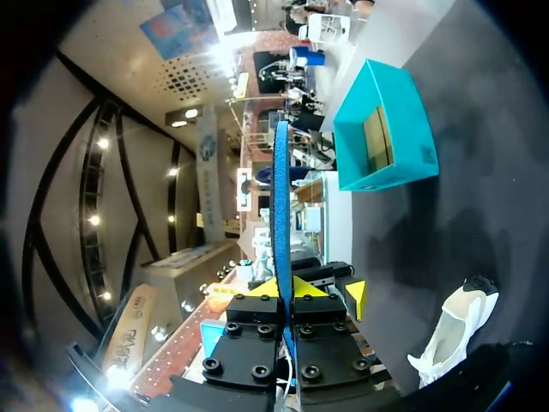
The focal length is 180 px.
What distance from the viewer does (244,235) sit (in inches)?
260.56

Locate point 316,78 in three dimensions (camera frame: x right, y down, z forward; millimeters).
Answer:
(851, -3770, 4085)

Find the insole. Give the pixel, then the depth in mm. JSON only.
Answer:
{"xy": [282, 206], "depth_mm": 81}

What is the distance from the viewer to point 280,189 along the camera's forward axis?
0.081m

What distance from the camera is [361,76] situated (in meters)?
0.365

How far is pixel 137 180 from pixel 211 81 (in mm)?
3986

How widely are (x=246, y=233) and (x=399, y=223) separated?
646.0 centimetres

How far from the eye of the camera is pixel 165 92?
4185 mm

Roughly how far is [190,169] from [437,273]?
7968 mm

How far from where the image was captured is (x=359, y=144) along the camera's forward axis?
65.0 cm

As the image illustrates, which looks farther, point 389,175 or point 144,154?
point 144,154

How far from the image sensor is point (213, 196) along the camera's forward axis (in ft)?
21.214

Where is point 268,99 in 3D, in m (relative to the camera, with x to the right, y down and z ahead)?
(-0.671, -3.958, 5.493)

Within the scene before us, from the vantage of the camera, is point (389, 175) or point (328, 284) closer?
point (328, 284)

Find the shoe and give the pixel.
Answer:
(449, 339)

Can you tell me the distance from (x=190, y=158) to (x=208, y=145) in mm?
1339

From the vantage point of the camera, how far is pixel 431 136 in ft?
0.953

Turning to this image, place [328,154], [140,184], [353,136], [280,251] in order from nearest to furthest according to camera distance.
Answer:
[280,251], [353,136], [328,154], [140,184]

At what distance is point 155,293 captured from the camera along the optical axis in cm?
395.0
